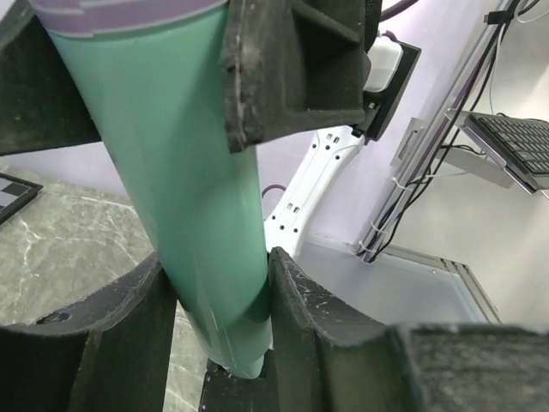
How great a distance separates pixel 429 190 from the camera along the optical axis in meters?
0.883

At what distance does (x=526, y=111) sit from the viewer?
72.6 centimetres

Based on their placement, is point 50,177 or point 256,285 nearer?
point 256,285

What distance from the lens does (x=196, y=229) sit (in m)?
0.087

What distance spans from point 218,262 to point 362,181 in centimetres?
73.0

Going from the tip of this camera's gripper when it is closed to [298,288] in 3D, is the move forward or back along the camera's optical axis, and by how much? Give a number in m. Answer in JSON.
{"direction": "back", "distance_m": 0.050}

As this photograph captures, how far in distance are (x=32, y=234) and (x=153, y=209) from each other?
63.3 cm

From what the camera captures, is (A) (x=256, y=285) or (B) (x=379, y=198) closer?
(A) (x=256, y=285)

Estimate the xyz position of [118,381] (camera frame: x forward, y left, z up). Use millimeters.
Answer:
(69, 30, -34)

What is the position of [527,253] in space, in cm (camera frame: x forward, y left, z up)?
(96.4, -61.9, -11.8)

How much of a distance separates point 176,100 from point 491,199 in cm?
98.5

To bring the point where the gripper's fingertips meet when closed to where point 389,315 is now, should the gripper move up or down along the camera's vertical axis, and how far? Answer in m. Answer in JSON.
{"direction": "down", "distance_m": 0.188}

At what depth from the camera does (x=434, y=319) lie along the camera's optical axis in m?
0.748

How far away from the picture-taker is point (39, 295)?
0.499 metres

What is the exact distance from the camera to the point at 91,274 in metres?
0.560

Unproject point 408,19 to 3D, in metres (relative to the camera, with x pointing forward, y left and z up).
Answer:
(0.653, -0.227, 0.319)

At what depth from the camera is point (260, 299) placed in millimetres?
125

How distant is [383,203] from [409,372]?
788 millimetres

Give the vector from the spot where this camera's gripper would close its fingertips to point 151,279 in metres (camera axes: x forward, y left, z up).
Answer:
(-0.048, 0.014, -0.002)

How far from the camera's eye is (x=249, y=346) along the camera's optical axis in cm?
14.0

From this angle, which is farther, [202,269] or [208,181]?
[202,269]

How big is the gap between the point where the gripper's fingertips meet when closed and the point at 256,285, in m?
0.033

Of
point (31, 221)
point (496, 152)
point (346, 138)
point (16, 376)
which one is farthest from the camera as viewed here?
point (31, 221)

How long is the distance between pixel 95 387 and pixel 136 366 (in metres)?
0.023

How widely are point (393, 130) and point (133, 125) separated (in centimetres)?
74.4

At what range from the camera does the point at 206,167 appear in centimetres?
7.5

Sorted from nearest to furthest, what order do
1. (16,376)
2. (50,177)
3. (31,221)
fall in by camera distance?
(16,376), (31,221), (50,177)
